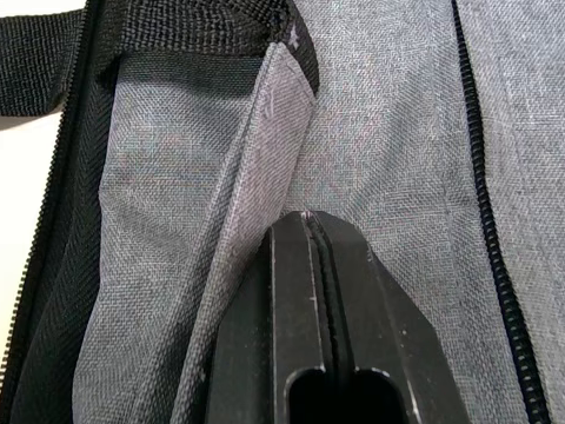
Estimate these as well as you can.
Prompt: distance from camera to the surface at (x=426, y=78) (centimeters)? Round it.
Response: I'd estimate 11 cm.

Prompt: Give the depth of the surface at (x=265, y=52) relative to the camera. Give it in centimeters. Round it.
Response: Looks like 10 cm.

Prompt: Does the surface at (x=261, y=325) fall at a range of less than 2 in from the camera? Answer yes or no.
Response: No

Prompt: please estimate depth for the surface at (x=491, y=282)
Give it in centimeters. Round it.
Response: It's roughly 9 cm from the lens.

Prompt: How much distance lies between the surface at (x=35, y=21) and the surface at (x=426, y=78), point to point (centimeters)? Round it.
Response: approx 12 cm

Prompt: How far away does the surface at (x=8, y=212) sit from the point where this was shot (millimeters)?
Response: 125 mm, roughly.

